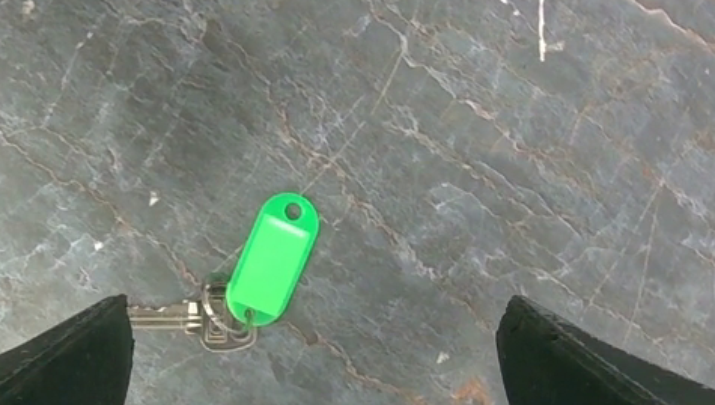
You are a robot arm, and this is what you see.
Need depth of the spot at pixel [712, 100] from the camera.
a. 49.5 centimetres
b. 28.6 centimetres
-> b
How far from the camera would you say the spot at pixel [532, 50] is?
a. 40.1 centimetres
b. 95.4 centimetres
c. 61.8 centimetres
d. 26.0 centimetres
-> d
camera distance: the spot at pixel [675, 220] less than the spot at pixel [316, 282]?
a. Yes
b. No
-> b
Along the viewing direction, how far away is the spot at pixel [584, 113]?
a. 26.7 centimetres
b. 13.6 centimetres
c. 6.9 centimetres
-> a
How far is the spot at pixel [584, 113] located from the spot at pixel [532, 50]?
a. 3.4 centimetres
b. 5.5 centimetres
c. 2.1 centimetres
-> a
